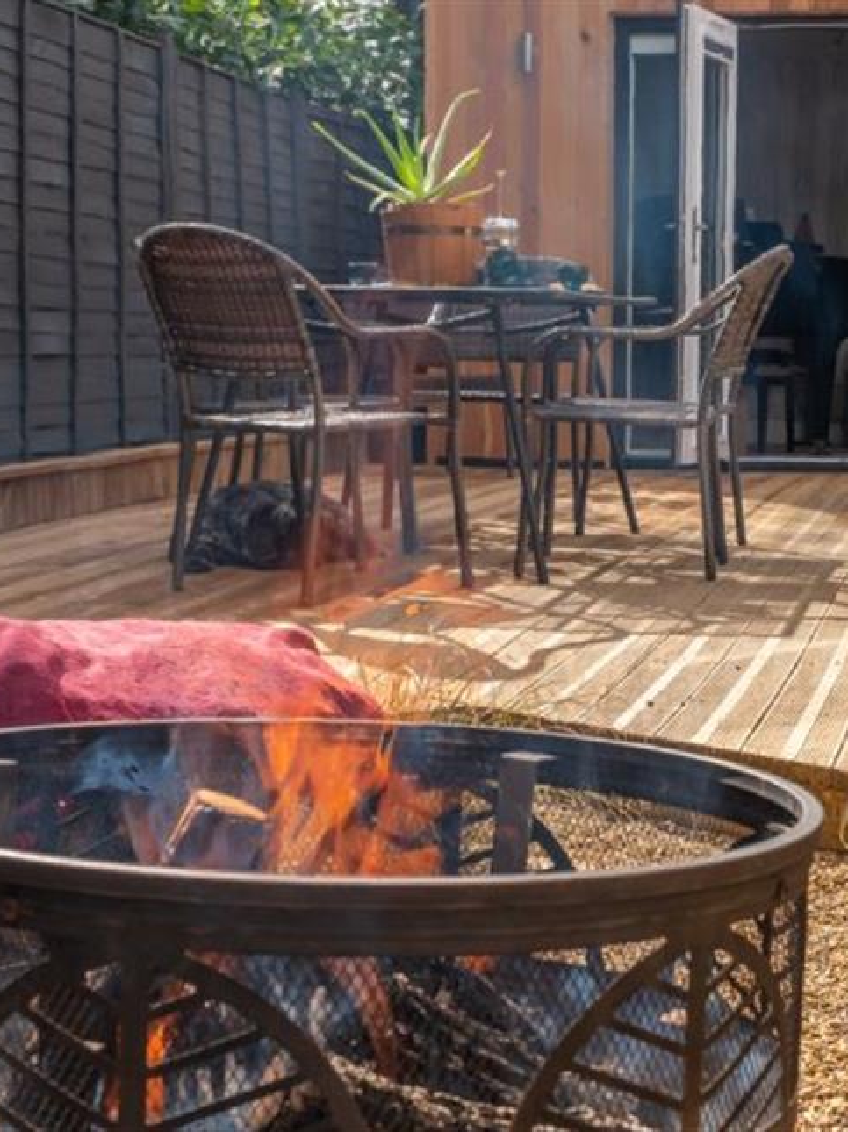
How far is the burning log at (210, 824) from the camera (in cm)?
184.6
